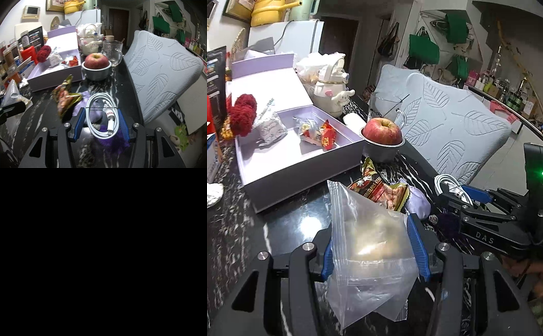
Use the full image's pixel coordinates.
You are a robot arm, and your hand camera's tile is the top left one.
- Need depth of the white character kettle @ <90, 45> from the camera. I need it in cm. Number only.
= 37.1
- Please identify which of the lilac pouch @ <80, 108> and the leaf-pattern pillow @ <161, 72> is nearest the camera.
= lilac pouch
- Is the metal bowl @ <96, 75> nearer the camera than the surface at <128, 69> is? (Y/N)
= Y
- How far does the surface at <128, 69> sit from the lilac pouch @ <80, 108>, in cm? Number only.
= 30.4
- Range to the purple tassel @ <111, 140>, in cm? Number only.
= 13.5
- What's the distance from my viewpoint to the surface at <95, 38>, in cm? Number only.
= 38.2
